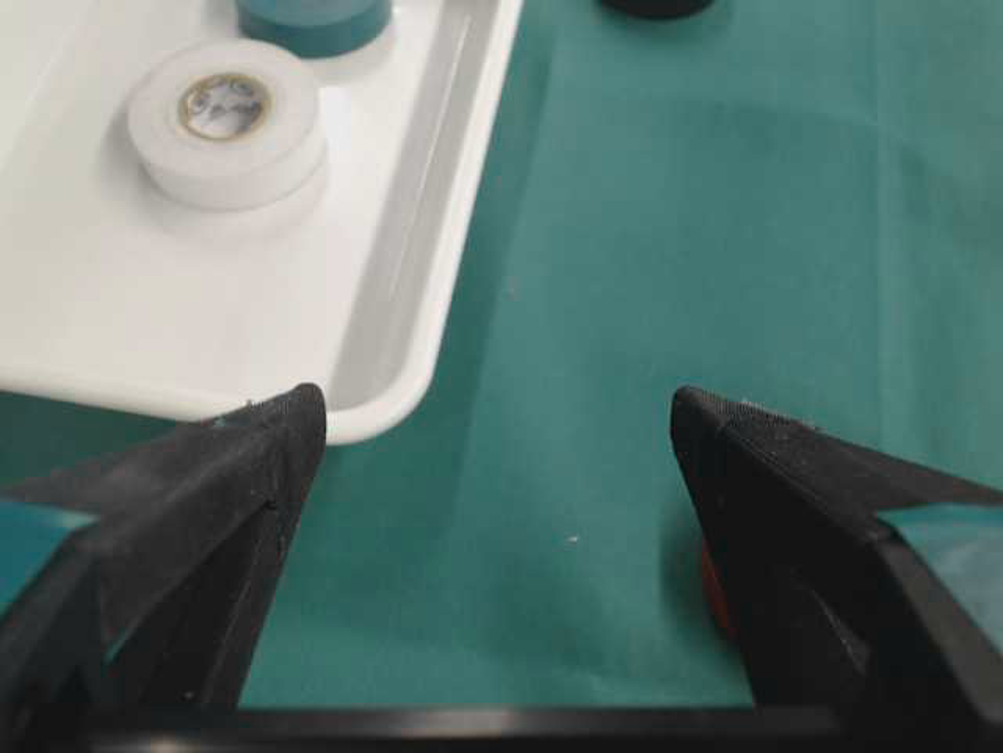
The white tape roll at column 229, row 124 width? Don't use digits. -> Seven centimetres.
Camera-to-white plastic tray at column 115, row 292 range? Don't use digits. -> Thirty-eight centimetres.
